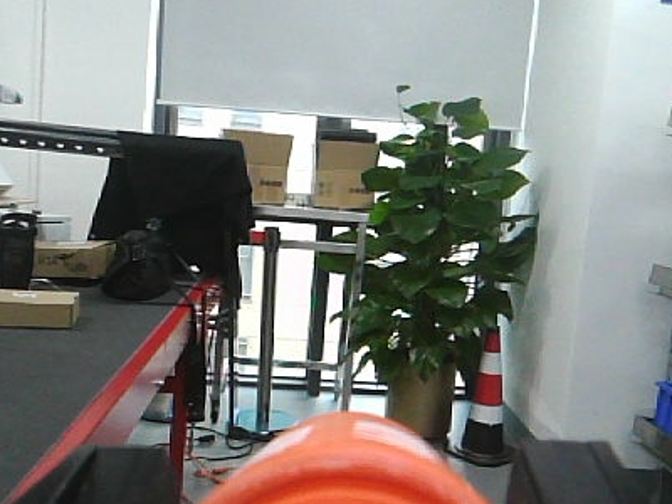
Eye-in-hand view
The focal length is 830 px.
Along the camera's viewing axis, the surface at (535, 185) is 3.37 metres out.
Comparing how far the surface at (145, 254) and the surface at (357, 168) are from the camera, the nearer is the surface at (145, 254).
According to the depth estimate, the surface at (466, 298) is 2.99 metres from the camera.
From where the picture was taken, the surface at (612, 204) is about 2.81 metres away.
